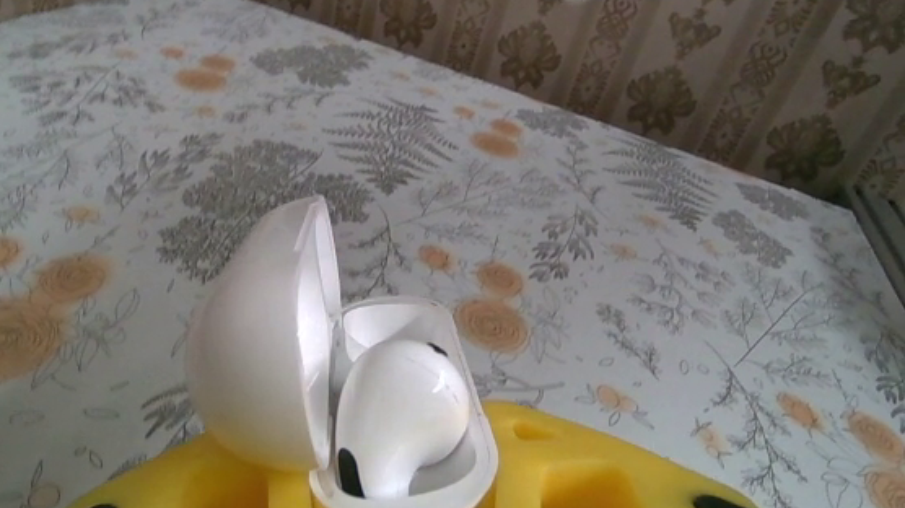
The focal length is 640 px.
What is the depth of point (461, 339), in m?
0.313
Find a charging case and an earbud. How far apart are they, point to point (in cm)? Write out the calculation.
Charging case: at (274, 347), depth ~ 6.1 cm
Earbud: at (404, 409), depth ~ 6.8 cm
Gap across the image ~ 1.5 cm
Depth gap = 6.8 - 6.1 = 0.7 cm
Total distance = sqrt(gap across the image**2 + depth gap**2) = sqrt(1.5**2 + 0.7**2) = 1.7 cm
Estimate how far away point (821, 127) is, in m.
0.593
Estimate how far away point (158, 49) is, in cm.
53.1
